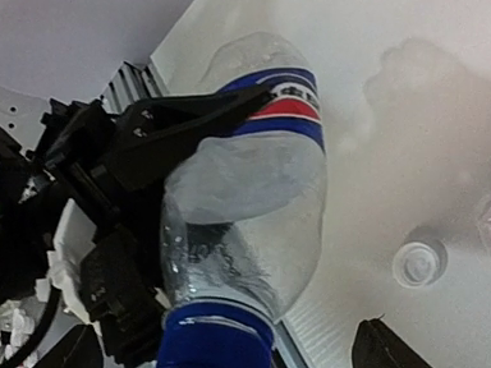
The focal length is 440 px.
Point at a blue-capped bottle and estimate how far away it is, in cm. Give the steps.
Location: (243, 202)
Endpoints: (162, 215), (320, 230)
Span in the image = √((320 - 162)² + (230 - 215)²) = 159 px
True span ≈ 5.6 cm
Distance from the camera = focal length · true span / span in the image = 440 · 5.6 / 159 = 15.5 cm
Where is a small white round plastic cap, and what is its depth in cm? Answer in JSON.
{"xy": [420, 265], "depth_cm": 27.3}
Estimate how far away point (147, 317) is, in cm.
12.8
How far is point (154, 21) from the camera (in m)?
0.71
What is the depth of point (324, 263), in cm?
33.2
